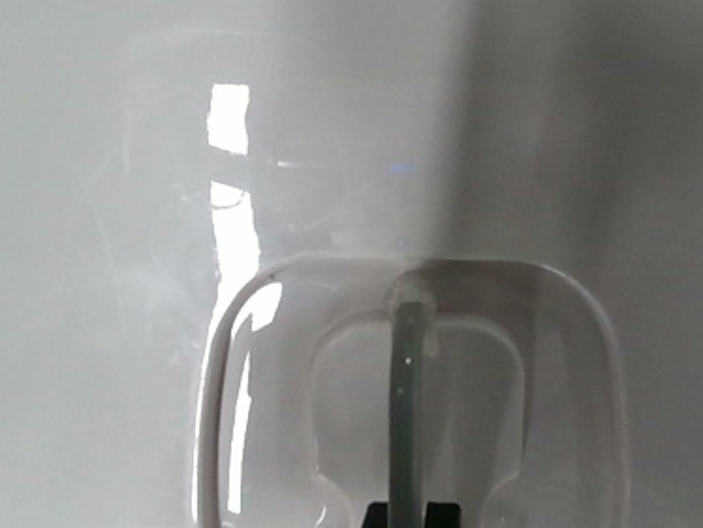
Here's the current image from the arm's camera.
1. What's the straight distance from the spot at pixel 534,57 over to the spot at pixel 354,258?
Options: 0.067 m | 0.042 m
0.067 m
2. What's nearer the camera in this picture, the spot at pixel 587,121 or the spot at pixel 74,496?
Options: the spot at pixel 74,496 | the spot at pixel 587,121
the spot at pixel 587,121
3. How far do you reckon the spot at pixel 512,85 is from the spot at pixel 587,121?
0.021 m.
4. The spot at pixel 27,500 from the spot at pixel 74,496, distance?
0.012 m.
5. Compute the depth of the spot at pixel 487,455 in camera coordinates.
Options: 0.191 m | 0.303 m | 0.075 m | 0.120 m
0.191 m
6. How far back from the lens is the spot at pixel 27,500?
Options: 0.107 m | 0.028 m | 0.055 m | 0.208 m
0.208 m
